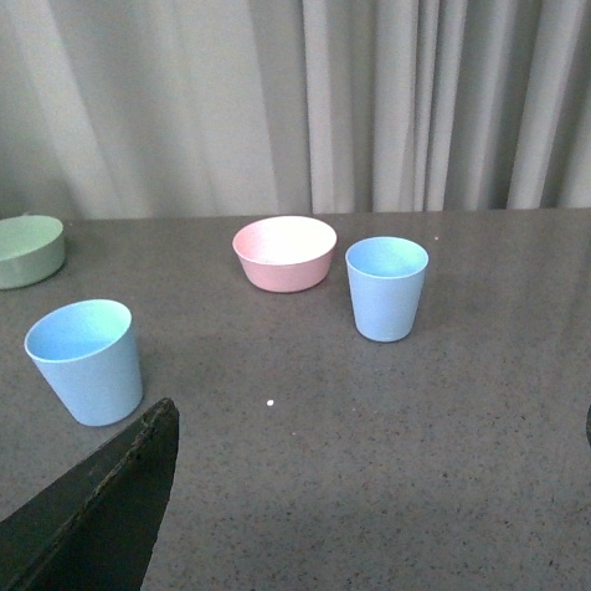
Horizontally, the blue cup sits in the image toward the right.
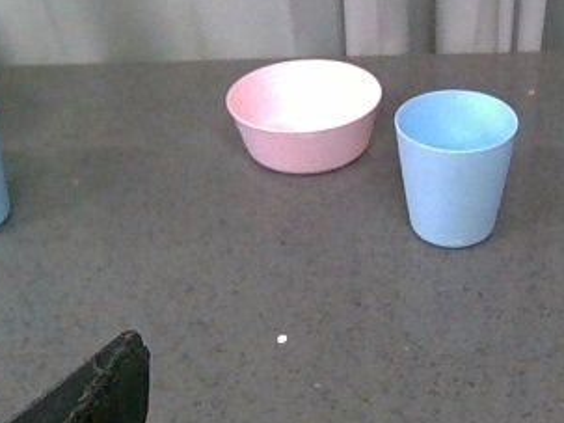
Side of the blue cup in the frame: right.
